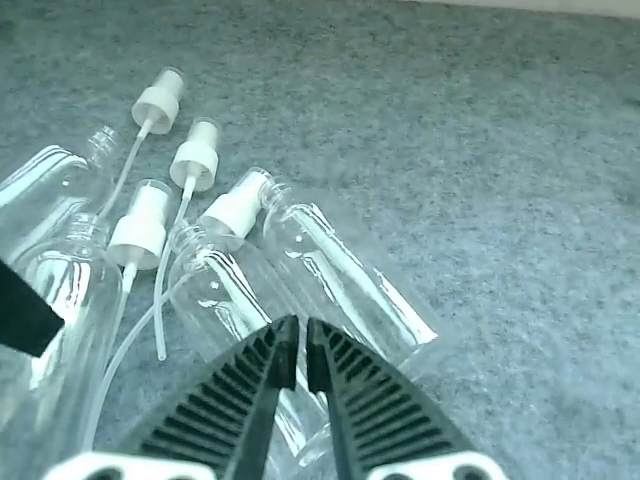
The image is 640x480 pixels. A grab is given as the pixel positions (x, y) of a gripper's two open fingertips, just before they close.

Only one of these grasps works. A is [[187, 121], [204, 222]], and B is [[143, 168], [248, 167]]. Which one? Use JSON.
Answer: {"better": "B", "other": "blocked"}

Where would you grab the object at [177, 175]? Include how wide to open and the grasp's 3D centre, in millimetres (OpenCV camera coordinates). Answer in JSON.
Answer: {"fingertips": [[155, 167], [238, 169]], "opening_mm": 45, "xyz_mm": [-74, -40, 248]}

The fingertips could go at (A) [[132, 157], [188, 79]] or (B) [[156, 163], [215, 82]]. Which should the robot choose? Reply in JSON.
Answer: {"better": "A", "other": "slips"}

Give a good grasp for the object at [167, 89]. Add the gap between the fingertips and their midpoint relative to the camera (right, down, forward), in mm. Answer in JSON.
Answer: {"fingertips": [[130, 108], [197, 122]], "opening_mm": 43, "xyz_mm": [-101, -76, 274]}

